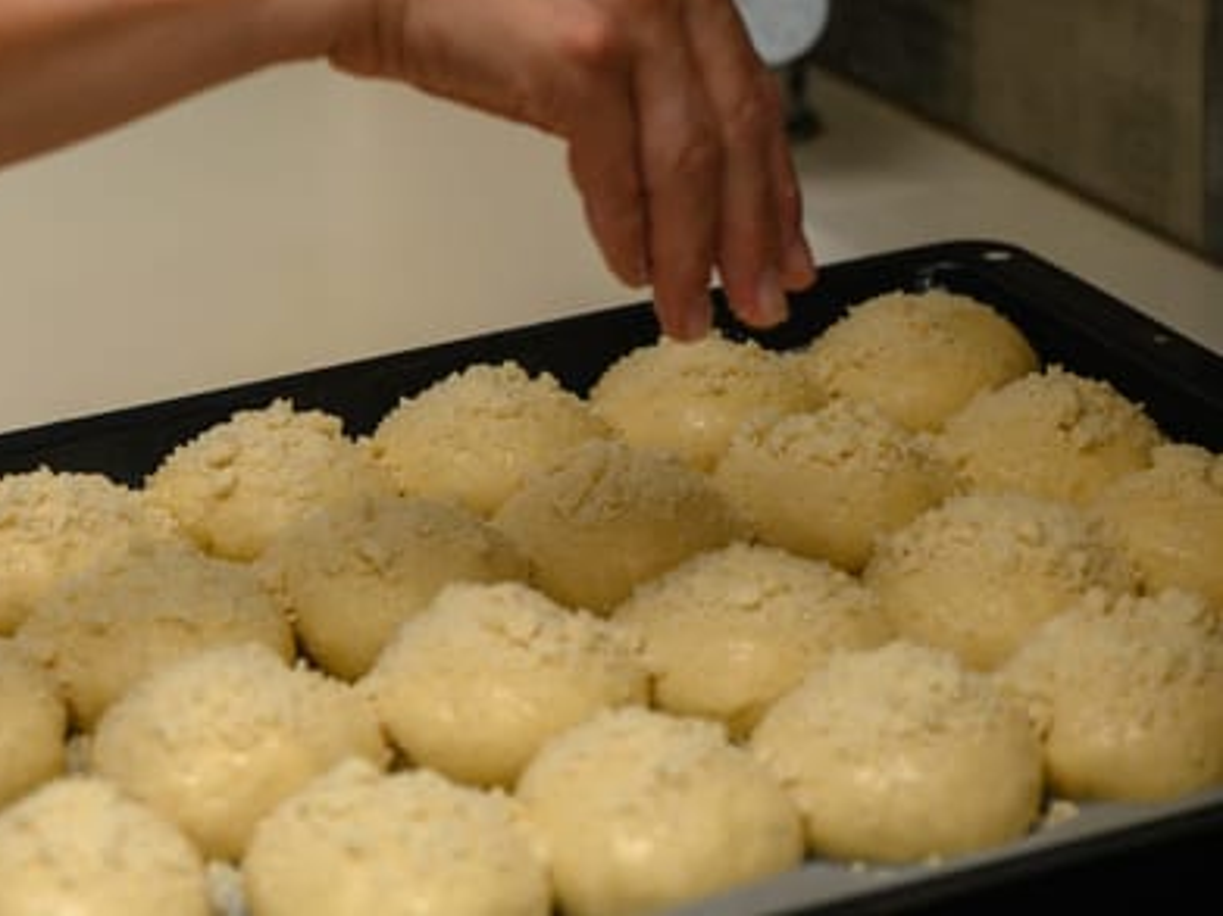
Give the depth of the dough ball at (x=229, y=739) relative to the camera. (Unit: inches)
Approx. 45.7in.
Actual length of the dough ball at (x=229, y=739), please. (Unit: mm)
Approx. 66mm.
